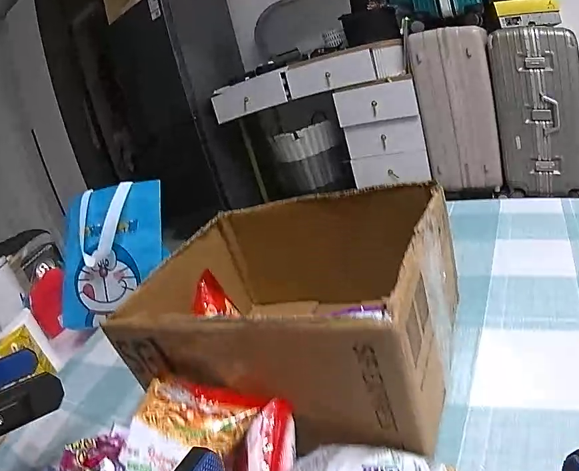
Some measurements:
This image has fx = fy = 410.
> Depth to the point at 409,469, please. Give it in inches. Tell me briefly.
The point at 409,469 appears at a camera distance of 5.8 inches.
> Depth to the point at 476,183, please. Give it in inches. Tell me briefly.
The point at 476,183 appears at a camera distance of 68.3 inches.
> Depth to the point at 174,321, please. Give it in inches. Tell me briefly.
The point at 174,321 appears at a camera distance of 8.8 inches.
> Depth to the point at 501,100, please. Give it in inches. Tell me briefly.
The point at 501,100 appears at a camera distance of 59.5 inches.
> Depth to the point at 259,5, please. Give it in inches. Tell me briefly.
The point at 259,5 appears at a camera distance of 92.2 inches.
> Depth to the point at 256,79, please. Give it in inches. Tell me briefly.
The point at 256,79 appears at a camera distance of 77.8 inches.
